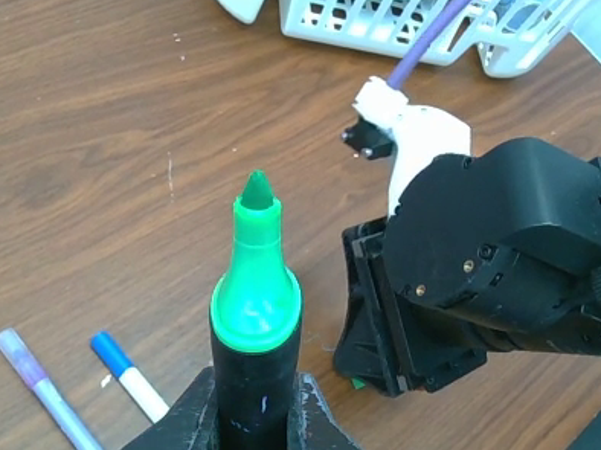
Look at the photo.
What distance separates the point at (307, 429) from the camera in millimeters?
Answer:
around 98 mm
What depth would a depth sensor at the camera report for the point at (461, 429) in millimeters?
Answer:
around 416 mm
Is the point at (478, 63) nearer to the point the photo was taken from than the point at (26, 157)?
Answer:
no
